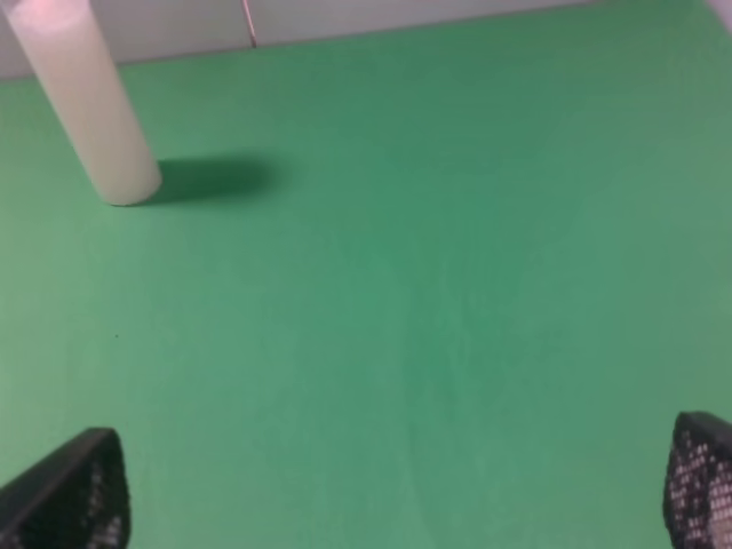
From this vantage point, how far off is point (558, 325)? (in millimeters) 422 millimeters
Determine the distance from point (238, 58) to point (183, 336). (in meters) 0.307 meters
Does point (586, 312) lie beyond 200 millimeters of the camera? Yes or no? Yes
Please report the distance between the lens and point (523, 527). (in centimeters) 34.4 centimeters
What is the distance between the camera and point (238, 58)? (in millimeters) 635 millimeters
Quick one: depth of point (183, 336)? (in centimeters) 43.6 centimeters
